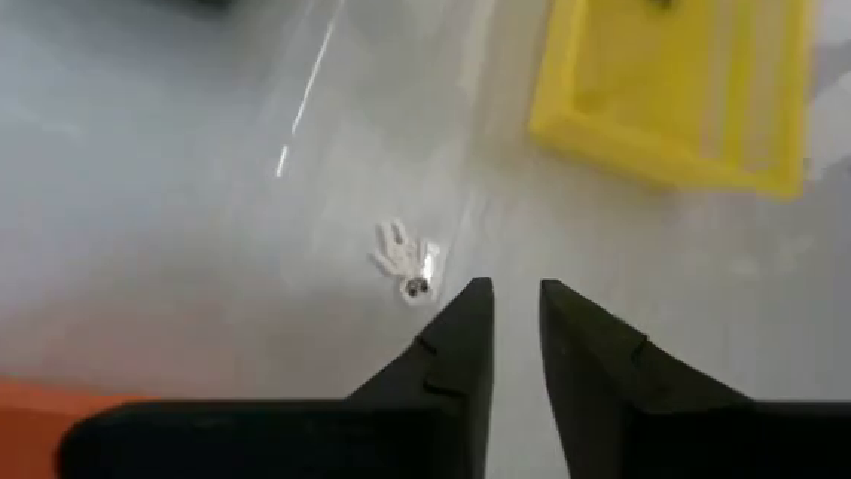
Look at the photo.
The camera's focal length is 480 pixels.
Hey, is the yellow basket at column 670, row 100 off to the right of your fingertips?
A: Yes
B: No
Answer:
A
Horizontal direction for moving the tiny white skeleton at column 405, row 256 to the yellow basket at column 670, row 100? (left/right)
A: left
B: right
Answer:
B
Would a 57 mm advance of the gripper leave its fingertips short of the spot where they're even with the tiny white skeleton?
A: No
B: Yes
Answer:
B
